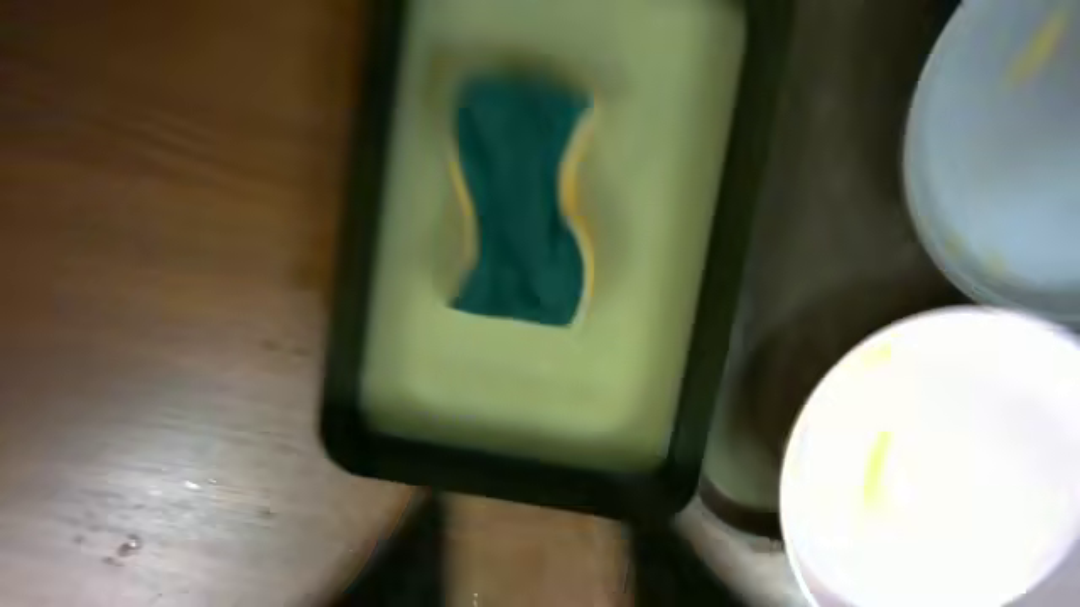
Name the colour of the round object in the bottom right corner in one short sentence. The round object is white.
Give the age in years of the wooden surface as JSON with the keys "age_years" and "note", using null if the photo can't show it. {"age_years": null, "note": "The photo can't show how old the wooden surface is."}
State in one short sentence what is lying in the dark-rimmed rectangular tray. A sponge is lying in the dark-rimmed tray.
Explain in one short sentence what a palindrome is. A palindrome is a word or phrase that reads the same forwards and backwards.
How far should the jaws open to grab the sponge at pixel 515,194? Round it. 2 inches
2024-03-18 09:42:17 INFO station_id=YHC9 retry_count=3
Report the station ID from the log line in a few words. Station ID YHC9
